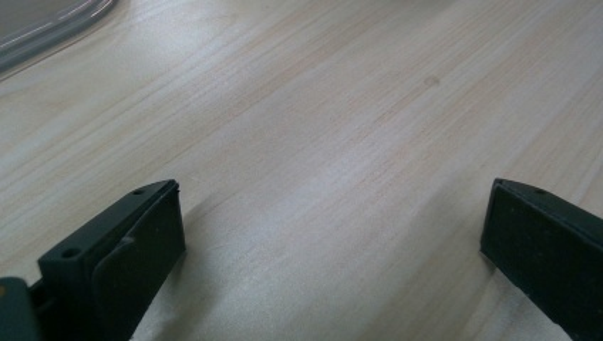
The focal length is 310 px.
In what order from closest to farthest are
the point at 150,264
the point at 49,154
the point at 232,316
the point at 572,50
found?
the point at 150,264 < the point at 232,316 < the point at 49,154 < the point at 572,50

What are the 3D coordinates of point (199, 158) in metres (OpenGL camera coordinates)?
(-0.037, 0.004, -0.112)

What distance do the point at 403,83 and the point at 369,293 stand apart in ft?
0.28

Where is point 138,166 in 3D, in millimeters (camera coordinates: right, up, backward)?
(-59, 1, -110)

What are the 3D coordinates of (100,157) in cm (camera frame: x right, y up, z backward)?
(-7.4, 0.5, -11.2)

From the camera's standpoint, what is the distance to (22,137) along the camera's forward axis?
0.12 metres

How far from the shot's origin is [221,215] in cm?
10.3

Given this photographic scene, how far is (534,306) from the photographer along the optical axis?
0.299ft

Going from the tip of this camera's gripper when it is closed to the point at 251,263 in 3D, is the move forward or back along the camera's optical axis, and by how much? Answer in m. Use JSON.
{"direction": "back", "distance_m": 0.017}

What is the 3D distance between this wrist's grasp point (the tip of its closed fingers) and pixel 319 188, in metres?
0.007

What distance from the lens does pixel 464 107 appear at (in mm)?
123

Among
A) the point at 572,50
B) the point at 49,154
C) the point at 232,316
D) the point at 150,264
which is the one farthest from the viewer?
the point at 572,50

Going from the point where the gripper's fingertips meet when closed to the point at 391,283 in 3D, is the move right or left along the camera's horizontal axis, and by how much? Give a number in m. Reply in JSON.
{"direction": "right", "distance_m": 0.018}

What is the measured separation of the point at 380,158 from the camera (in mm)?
113

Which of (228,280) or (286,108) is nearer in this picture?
(228,280)

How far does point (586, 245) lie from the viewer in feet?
0.19

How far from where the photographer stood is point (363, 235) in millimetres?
100

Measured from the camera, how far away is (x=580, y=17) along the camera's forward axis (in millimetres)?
145

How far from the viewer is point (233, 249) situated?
0.322 ft

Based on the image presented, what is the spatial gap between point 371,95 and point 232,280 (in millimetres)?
87

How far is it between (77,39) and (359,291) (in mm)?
158

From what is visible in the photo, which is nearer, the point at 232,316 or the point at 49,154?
the point at 232,316

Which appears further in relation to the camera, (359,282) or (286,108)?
(286,108)

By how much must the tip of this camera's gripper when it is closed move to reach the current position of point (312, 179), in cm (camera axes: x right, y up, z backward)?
(-0.6, 0.4, 0.5)

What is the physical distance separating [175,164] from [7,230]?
5.6cm

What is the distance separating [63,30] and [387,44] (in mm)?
145

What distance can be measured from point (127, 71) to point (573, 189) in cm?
17.7
